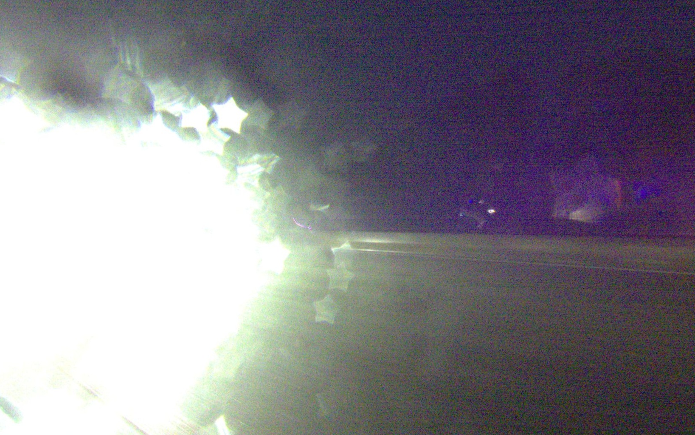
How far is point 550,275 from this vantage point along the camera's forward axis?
10005 millimetres

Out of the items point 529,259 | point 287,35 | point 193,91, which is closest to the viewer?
point 287,35

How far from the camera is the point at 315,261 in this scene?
14149 millimetres

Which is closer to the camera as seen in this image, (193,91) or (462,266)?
(193,91)

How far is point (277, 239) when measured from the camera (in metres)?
21.9

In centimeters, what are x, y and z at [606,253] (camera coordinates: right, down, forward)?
(735, 100, 1184)

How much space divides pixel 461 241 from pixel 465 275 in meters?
5.09

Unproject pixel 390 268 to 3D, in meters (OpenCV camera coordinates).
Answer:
(1.22, 1.40, 11.86)

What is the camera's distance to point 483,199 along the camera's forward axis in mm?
60488

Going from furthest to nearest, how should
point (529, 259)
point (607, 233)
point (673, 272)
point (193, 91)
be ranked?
point (607, 233)
point (529, 259)
point (673, 272)
point (193, 91)

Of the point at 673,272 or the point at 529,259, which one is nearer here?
the point at 673,272

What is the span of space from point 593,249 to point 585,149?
48001 mm

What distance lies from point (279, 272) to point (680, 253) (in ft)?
34.2

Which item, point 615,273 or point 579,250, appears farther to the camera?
point 579,250

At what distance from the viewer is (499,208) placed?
57447 millimetres

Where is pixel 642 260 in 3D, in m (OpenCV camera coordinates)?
(7.93, 1.12, 11.19)

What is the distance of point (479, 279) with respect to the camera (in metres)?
9.50

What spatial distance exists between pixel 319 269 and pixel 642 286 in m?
7.50

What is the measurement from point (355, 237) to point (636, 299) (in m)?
12.2

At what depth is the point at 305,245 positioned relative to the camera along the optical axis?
66.8 feet

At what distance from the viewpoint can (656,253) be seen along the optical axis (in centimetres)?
1107

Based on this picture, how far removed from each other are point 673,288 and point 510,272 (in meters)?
3.43

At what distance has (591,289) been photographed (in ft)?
26.5
